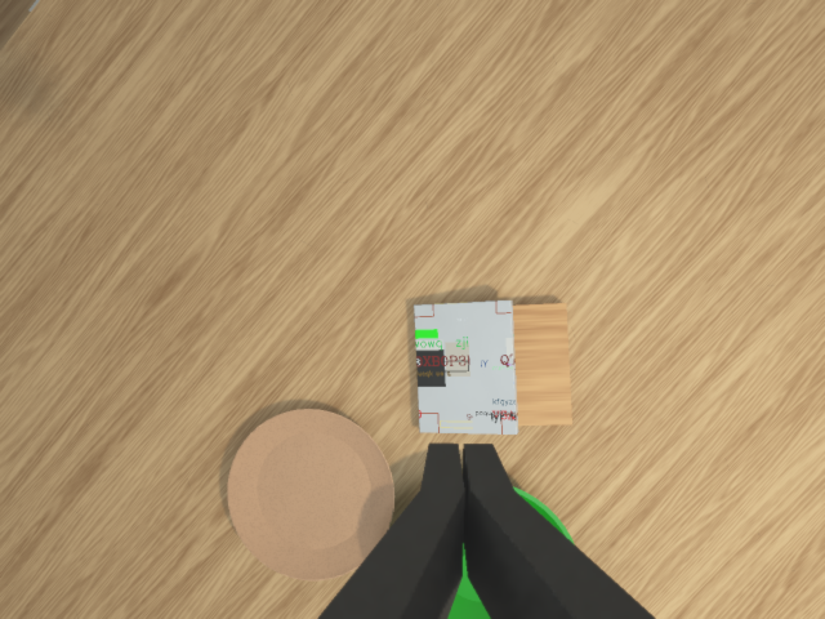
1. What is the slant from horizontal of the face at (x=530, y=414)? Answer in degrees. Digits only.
0
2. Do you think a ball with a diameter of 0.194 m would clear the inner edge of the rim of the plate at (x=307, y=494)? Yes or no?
No
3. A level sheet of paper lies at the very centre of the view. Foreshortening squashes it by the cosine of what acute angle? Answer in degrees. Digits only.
6
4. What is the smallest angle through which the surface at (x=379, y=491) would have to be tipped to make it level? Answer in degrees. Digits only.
26
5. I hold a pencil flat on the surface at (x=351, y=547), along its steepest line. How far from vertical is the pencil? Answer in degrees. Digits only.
65
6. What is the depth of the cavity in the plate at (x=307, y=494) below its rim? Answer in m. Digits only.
0.010
